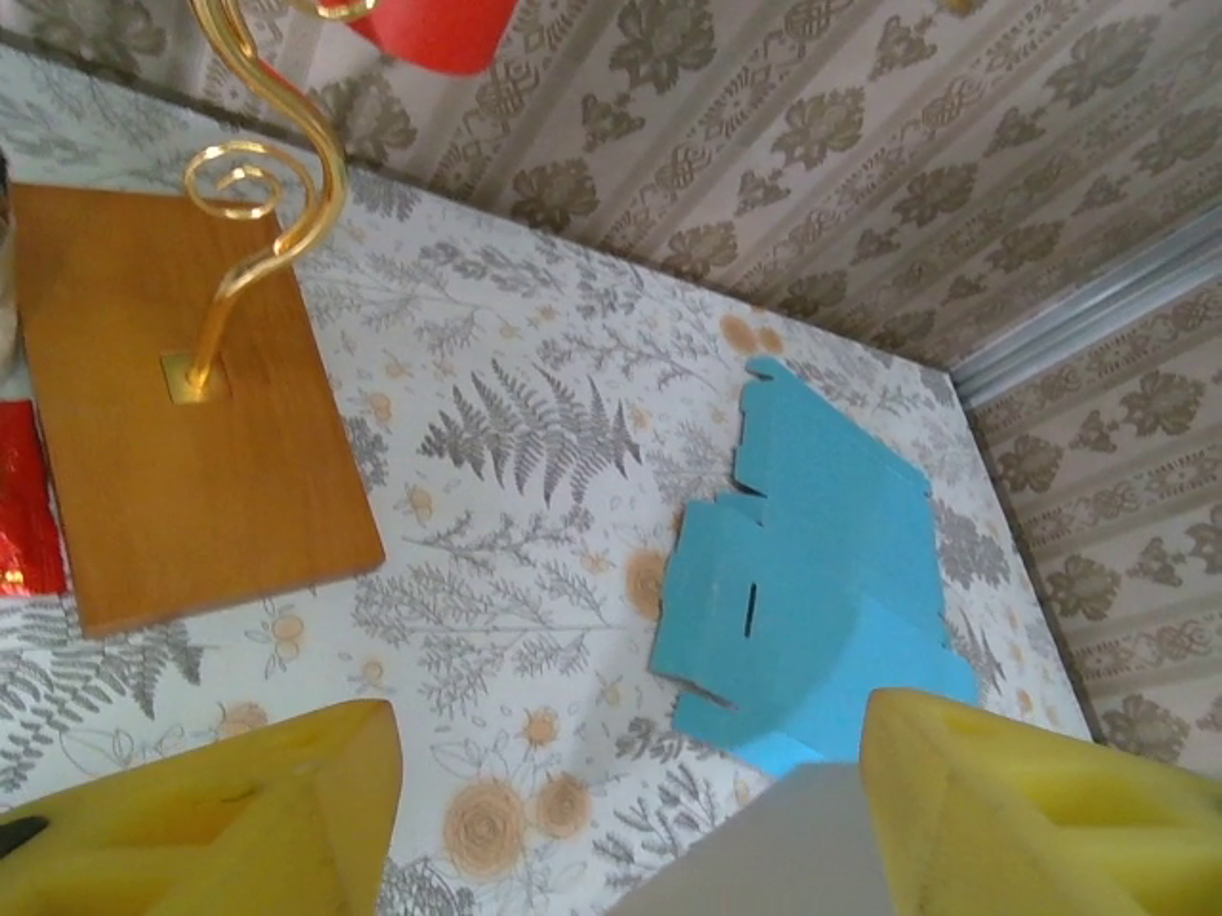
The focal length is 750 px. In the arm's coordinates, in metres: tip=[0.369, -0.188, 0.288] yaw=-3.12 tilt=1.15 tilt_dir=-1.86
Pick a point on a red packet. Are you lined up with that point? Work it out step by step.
Red packet: at (23, 500)
Spot straight below the gripper: (225, 889)
Gap right in the image ~ -0.109 m
Gap up in the image ~ 0.124 m
Image right, in the arm's axes = (cos(yaw), sin(yaw)) = (cos(-3.12), sin(-3.12)) = (-1.000, -0.022)
Image up, in the arm's axes = (-sin(yaw), cos(yaw)) = (0.022, -1.000)
Move = gap right * image right + gap up * image up = -0.109 * (-1.000, -0.022) + 0.124 * (0.022, -1.000) = (0.112, -0.122) m
New position = tip + move = (0.369, -0.188) + (0.112, -0.122) = (0.481, -0.310) m
Distance to move = sqrt(0.112**2 + (-0.122)**2) = 0.166 m
Lined up (within 0.02 m)? 0.166 >= 0.02, so no
